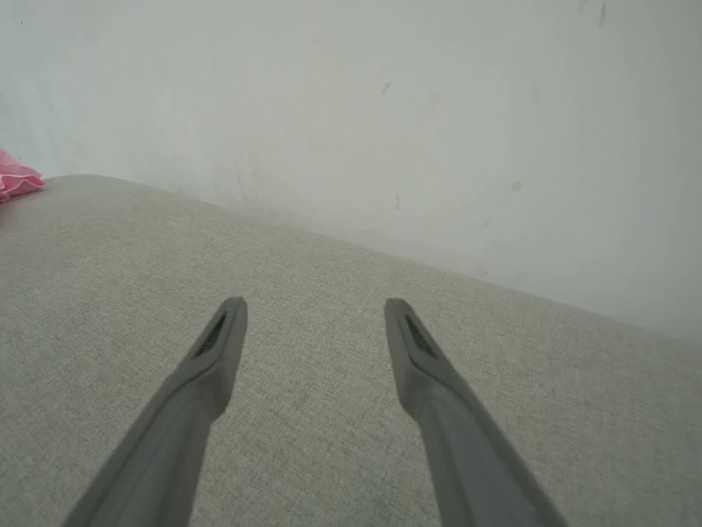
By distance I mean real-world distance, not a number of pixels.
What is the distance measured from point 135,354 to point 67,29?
71.3 cm

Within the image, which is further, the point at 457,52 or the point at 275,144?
the point at 275,144

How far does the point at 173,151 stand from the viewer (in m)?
0.62

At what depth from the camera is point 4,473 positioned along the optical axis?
0.482 ft

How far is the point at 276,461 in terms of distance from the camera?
16.6 centimetres

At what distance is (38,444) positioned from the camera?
159mm

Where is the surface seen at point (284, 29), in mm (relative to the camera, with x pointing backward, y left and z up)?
(-417, 78, 274)

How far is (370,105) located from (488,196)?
167 millimetres

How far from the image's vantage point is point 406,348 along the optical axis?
90mm

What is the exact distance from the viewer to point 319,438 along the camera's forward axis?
0.586 feet

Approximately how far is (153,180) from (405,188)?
1.706ft

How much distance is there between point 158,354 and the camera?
0.21 m

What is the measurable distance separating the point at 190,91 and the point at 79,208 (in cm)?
25.2

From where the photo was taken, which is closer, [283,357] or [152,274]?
[283,357]

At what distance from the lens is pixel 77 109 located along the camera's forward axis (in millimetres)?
690

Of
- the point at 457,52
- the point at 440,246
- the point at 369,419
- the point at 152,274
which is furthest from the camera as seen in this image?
the point at 440,246

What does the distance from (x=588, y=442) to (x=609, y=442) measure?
0.040 ft

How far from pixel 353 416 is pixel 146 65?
622mm

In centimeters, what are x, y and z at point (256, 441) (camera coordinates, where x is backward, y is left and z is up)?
(-17.3, 4.6, -8.7)

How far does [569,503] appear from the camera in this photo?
0.548ft

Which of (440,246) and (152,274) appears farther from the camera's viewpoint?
(440,246)

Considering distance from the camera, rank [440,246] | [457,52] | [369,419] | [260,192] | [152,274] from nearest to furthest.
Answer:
[369,419]
[152,274]
[457,52]
[440,246]
[260,192]

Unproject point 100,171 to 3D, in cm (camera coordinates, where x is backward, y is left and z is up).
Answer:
(-76.6, 56.6, 20.9)
